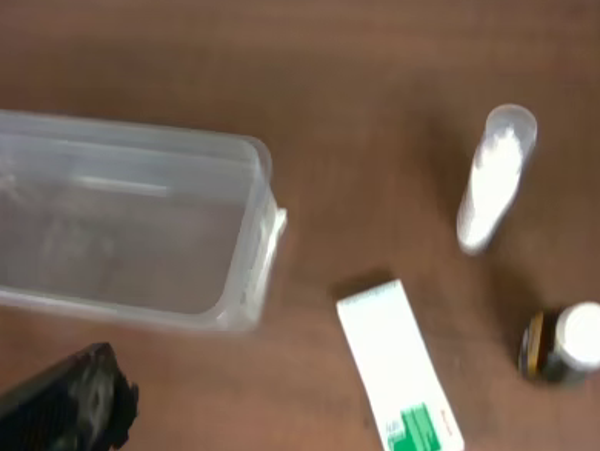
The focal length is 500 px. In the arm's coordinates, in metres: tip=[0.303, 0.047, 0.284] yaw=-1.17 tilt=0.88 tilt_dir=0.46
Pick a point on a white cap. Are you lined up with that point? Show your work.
White cap: at (586, 330)
Spot straight below the gripper: (384, 413)
Error right in the picture: about 0.113 m
Error up in the picture: about 0.040 m
Picture right, in the arm's axes = (cos(yaw), sin(yaw)) = (cos(-1.17), sin(-1.17)) = (0.390, -0.921)
Picture up, in the arm's axes = (-sin(yaw), cos(yaw)) = (0.921, 0.390)
Move = error right * picture right + error up * picture up = 0.113 * (0.390, -0.921) + 0.040 * (0.921, 0.390) = (0.081, -0.088) m
Target = tip + move = (0.303, 0.047) + (0.081, -0.088) = (0.384, -0.041) m
Distance to move = sqrt(0.081^2 + (-0.088)^2) = 0.120 m
Lined up (within 0.02 m)? 0.120 >= 0.02, so no
